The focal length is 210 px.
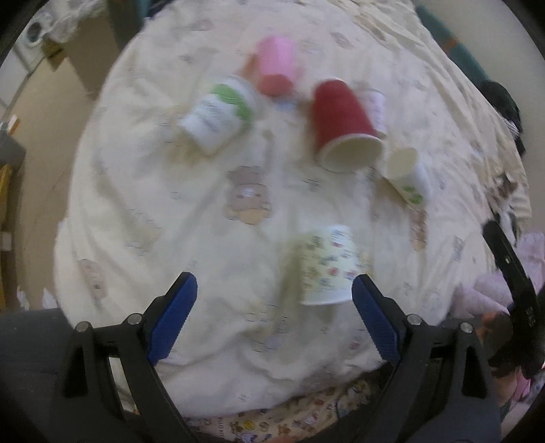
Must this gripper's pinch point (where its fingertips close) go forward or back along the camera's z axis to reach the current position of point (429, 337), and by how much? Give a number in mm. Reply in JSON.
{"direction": "back", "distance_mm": 77}

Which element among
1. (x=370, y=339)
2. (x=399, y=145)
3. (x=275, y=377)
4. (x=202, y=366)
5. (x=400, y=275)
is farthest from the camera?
(x=399, y=145)

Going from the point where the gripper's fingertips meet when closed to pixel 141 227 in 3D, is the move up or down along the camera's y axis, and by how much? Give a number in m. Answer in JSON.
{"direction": "up", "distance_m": 0.026}

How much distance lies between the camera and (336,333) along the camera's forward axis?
0.219 m

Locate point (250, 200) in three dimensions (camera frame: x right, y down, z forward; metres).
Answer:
(-0.026, -0.021, 0.234)

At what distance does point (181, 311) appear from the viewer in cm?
8.8

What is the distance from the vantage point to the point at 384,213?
11.14 inches

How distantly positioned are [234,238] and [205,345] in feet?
0.378

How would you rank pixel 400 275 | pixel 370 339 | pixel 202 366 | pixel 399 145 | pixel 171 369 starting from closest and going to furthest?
1. pixel 171 369
2. pixel 202 366
3. pixel 370 339
4. pixel 400 275
5. pixel 399 145

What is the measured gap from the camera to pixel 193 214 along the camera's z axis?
216mm

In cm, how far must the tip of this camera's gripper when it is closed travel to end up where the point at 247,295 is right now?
8.5

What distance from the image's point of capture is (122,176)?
0.580ft

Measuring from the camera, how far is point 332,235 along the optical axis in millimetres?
184

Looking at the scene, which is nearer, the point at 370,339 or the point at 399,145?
the point at 370,339

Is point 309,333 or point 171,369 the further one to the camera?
point 309,333

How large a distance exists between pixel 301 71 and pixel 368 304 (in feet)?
1.165

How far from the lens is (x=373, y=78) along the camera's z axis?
0.330 m

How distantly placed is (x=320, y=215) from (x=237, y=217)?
0.100 meters

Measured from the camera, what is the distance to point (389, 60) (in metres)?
0.367

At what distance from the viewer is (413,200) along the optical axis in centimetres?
27.1

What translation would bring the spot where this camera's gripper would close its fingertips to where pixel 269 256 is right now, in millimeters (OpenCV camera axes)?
(-4, 5, 90)

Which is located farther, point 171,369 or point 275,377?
point 275,377

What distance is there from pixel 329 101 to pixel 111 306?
0.341 m

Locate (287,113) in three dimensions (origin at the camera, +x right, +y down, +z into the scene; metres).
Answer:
(0.020, -0.149, 0.272)

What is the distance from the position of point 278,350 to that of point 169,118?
0.302 m

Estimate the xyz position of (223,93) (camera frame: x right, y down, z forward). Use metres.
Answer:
(-0.054, -0.133, 0.191)

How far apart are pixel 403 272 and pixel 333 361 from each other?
164mm
